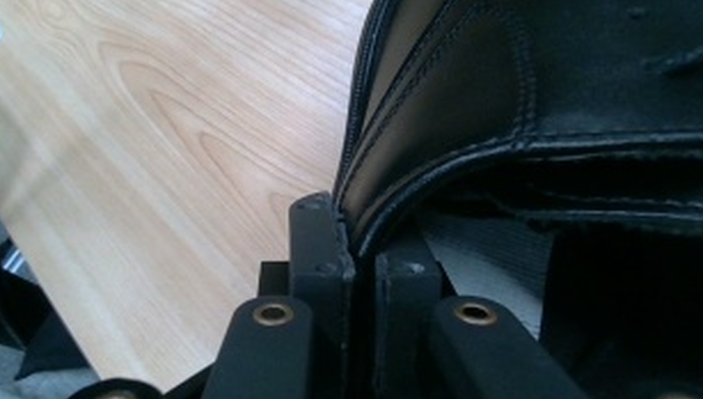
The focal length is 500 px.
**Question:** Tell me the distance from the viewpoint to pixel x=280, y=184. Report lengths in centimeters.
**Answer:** 23.6 cm

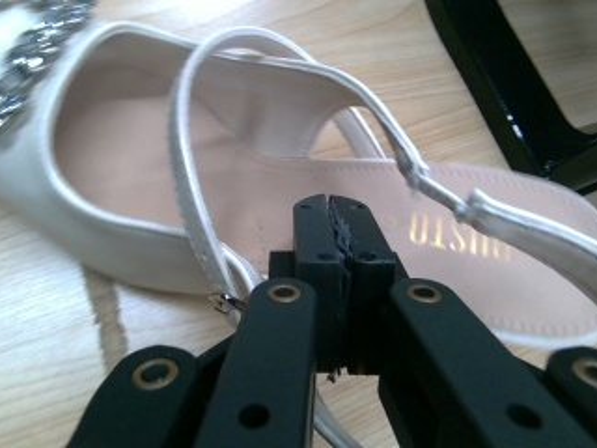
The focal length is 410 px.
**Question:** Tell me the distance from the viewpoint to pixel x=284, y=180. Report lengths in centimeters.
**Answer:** 16.7 cm

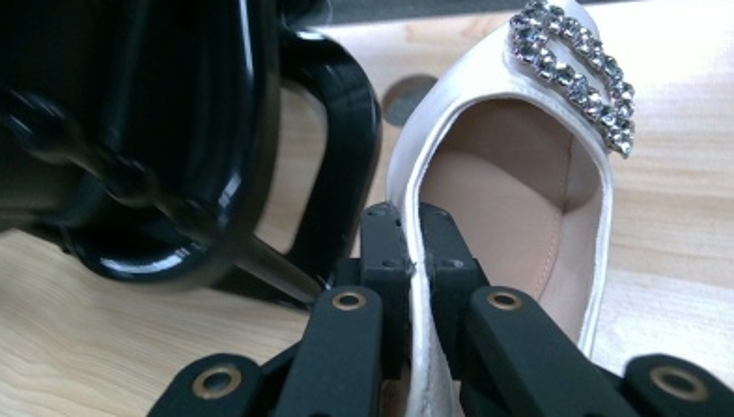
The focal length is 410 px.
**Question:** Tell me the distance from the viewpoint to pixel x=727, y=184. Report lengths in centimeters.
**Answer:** 20.4 cm

